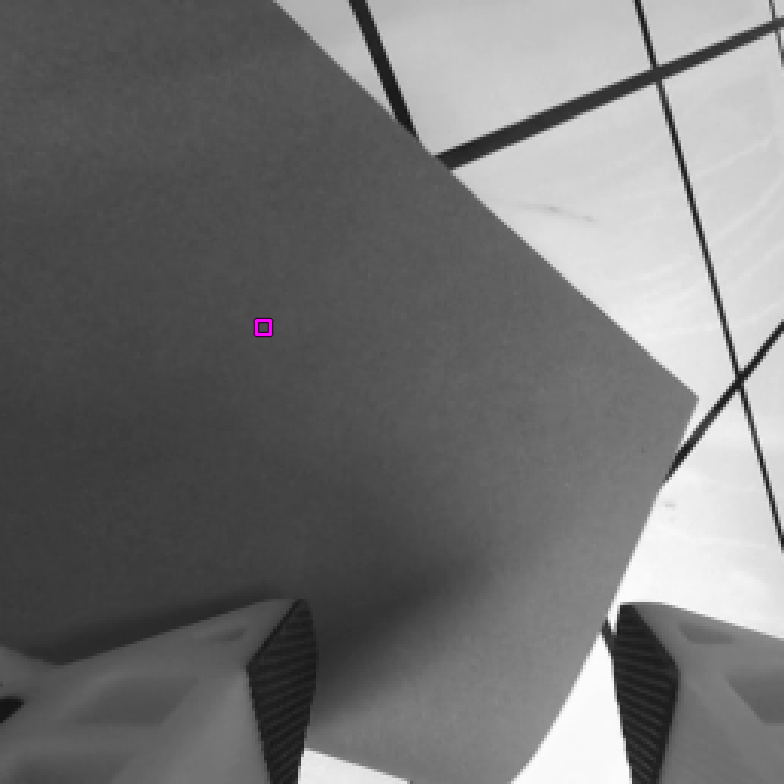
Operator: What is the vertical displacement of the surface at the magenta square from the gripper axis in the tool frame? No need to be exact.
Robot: up: 4cm
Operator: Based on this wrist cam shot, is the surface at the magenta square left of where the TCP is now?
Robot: yes
